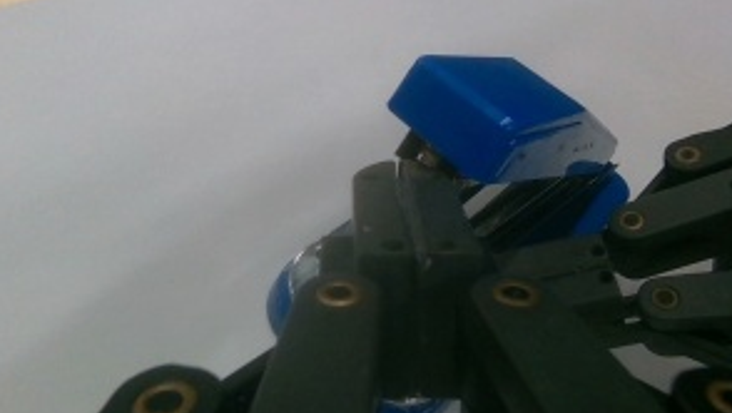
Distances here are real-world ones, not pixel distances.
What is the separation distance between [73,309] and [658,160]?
223mm

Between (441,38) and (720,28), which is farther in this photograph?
(720,28)

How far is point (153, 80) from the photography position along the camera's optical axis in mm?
206

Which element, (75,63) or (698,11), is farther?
(698,11)

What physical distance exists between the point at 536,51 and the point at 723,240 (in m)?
0.18

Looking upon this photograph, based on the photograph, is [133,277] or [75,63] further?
[75,63]

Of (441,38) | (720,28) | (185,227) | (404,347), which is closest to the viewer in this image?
(404,347)

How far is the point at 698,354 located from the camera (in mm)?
99

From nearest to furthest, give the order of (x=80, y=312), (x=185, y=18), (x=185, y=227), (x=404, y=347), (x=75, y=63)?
1. (x=404, y=347)
2. (x=80, y=312)
3. (x=185, y=227)
4. (x=75, y=63)
5. (x=185, y=18)

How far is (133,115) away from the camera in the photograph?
0.19m

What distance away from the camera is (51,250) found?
0.16 meters

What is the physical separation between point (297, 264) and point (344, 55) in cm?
11.9

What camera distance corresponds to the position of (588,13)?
0.29 metres

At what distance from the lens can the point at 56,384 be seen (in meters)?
0.14

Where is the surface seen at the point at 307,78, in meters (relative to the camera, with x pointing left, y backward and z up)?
(0.025, -0.222, 0.053)

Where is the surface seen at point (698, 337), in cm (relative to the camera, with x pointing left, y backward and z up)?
(-5.9, -10.0, -2.3)

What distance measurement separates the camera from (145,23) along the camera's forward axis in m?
0.23

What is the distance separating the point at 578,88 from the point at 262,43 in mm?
145

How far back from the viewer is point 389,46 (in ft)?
0.80

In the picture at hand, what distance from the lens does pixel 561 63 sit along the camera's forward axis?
259mm

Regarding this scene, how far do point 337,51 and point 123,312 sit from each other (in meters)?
0.14

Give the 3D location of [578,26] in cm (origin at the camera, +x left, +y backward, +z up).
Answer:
(-11.2, -28.3, 9.5)

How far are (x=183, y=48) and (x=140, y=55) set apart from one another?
1.7 centimetres
